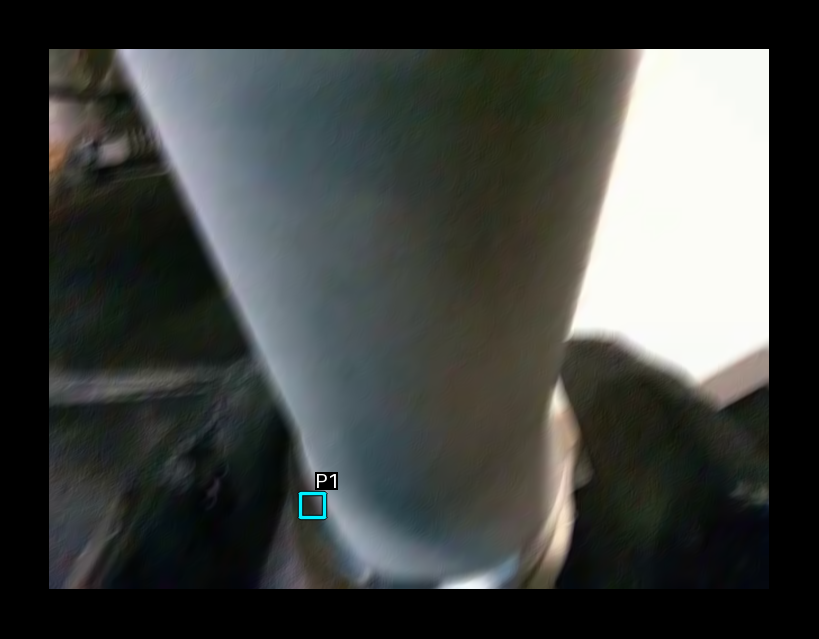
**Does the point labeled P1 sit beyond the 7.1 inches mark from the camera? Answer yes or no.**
no

